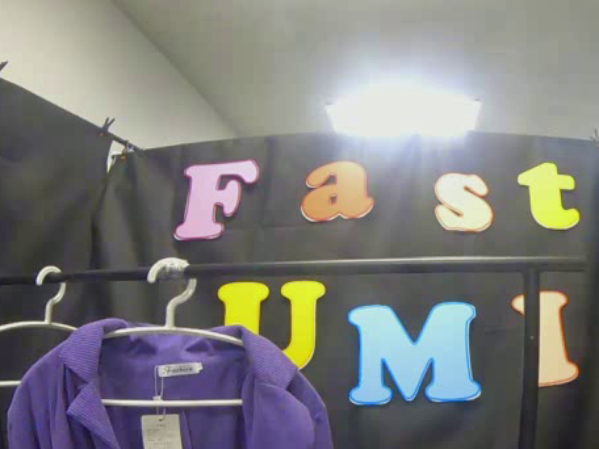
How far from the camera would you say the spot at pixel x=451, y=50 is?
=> 2.41m
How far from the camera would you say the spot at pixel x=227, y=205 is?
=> 1.42m
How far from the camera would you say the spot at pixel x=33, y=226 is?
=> 1.18m
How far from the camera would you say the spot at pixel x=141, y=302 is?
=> 1.28m
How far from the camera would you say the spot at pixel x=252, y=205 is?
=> 1.42m
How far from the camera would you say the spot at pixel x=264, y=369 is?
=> 0.46m
